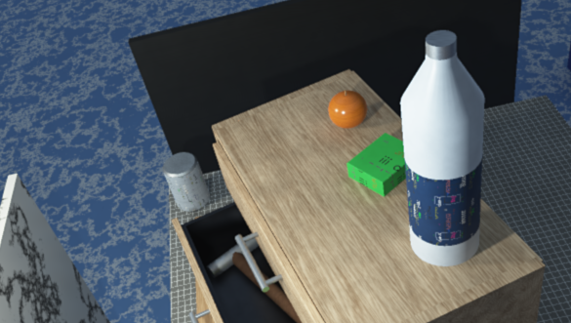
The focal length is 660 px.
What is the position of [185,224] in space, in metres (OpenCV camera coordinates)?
(-0.185, 0.118, 1.221)

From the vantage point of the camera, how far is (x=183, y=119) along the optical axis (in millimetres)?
1602

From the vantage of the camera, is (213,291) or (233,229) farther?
(233,229)

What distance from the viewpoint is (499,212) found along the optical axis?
1250 mm

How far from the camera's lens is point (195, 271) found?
110.6 centimetres

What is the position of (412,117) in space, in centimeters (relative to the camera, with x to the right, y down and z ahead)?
(13.5, -4.7, 71.2)

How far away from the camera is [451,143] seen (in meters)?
0.711

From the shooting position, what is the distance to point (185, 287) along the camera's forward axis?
124.7 cm

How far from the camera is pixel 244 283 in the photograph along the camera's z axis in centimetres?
120.3

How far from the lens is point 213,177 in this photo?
1.468 meters

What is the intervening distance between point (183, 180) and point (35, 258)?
386 mm

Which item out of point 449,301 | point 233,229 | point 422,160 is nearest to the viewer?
point 422,160

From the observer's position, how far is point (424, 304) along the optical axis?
31.92 inches

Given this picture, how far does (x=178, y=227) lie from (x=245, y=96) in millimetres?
491

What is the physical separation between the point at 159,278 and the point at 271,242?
1581 millimetres

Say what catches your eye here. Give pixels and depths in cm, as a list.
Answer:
- can [186,181]: 133.9 cm
- bottle [443,155]: 72.2 cm
- box [380,165]: 96.5 cm

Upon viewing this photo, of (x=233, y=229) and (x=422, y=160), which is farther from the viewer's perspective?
(x=233, y=229)

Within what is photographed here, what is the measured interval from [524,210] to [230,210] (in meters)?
0.549
